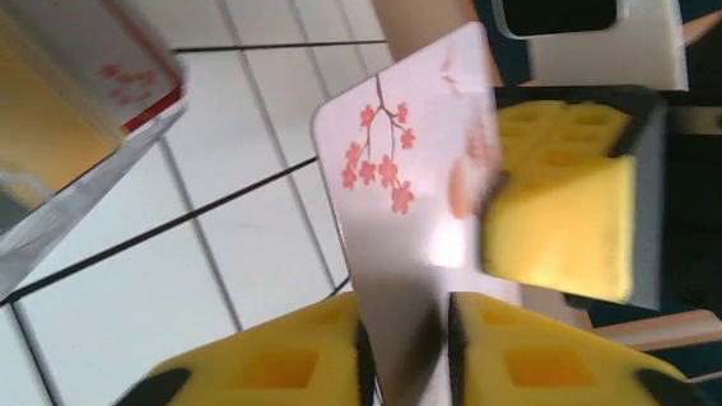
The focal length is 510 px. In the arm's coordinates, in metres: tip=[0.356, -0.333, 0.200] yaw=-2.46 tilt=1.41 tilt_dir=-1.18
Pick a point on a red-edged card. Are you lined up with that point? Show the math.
Red-edged card: at (83, 14)
Spot straight below the gripper: (412, 314)
Offset right in the picture: about -0.050 m
Offset up in the picture: about 0.121 m
Picture right, in the arm's axes = (cos(yaw), sin(yaw)) = (cos(-2.46), sin(-2.46)) = (-0.777, -0.630)
Picture up, in the arm's axes = (-sin(yaw), cos(yaw)) = (0.630, -0.777)
Move = offset right * picture right + offset up * picture up = -0.050 * (-0.777, -0.630) + 0.121 * (0.630, -0.777) = (0.115, -0.063) m
New position = tip + move = (0.356, -0.333) + (0.115, -0.063) = (0.471, -0.396) m
Length of the move = sqrt(0.115^2 + (-0.063)^2) = 0.131 m
Lined up (within 0.02 m)? 0.131 >= 0.02, so no
